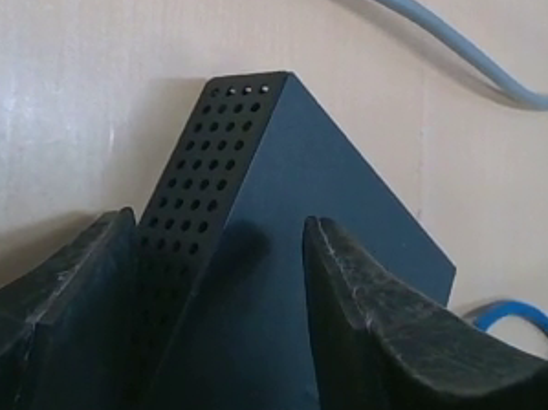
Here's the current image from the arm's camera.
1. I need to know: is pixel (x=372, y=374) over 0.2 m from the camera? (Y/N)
N.
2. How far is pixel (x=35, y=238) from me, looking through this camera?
0.137 m.
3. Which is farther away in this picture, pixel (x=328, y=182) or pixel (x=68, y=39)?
Pixel (x=328, y=182).
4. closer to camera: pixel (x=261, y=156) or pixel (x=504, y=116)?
Pixel (x=261, y=156).
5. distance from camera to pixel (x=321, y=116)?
0.169 m.
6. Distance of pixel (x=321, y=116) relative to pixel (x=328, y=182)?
0.016 m.
